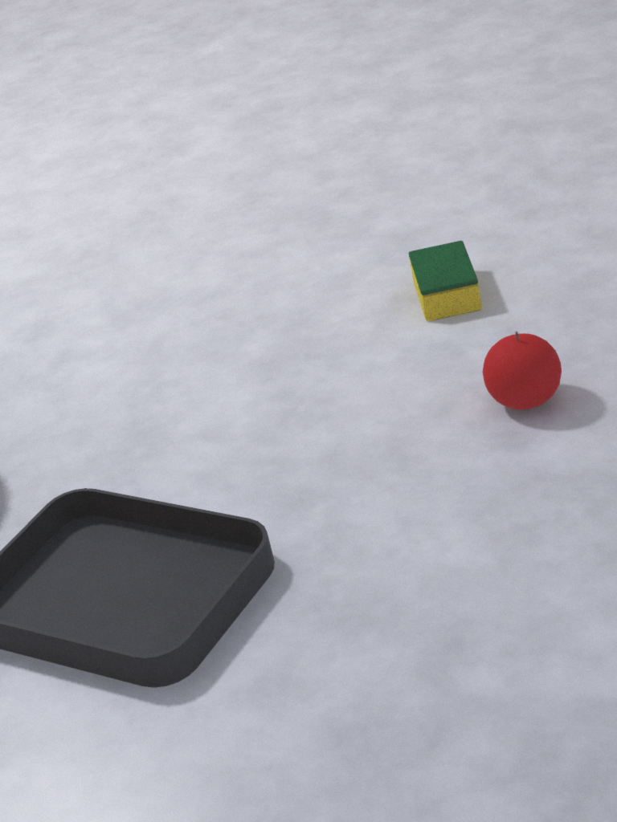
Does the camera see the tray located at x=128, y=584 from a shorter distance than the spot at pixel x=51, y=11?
Yes
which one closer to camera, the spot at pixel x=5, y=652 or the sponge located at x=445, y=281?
The spot at pixel x=5, y=652
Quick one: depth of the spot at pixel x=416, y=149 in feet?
7.1 feet
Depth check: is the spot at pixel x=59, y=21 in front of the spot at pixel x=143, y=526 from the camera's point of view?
No
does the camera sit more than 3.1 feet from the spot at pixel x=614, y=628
Yes
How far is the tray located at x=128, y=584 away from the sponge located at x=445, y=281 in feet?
1.7 feet
